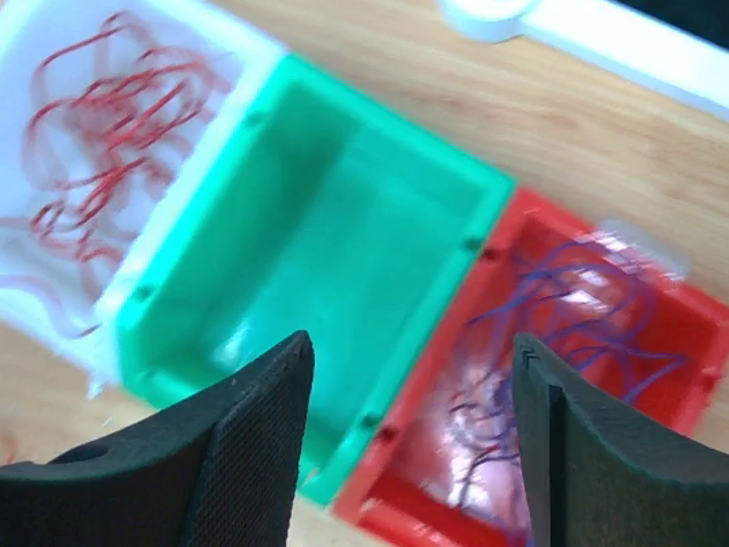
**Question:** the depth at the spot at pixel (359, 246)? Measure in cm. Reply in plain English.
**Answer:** It's about 33.5 centimeters away.

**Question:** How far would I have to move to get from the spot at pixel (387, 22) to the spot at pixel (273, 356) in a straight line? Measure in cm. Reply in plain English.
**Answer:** They're about 27.9 centimeters apart.

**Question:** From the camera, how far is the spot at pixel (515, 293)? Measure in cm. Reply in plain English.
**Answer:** It's roughly 32.1 centimeters from the lens.

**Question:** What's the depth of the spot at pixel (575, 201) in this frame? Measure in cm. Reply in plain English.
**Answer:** Estimated at 32.7 centimeters.

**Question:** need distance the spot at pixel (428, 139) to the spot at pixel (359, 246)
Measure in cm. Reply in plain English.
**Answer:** 9.3 centimeters or so.

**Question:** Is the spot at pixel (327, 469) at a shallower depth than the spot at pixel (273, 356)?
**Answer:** No.

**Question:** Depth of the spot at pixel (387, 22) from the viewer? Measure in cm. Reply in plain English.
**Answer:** Roughly 34.8 centimeters from the viewpoint.

